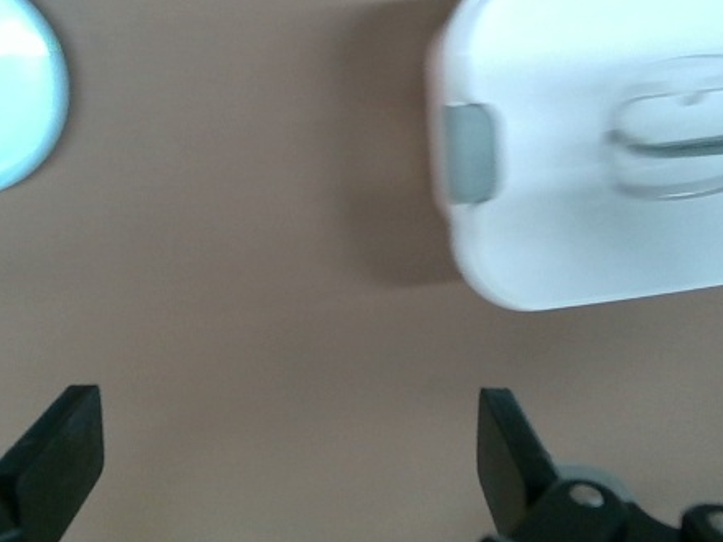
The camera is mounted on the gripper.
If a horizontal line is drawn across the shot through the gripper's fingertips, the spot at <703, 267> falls above it.
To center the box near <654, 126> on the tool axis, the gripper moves 0.229 m to the right and 0.076 m up.
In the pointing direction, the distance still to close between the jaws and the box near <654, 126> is 0.272 m.
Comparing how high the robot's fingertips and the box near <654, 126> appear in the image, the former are lower.
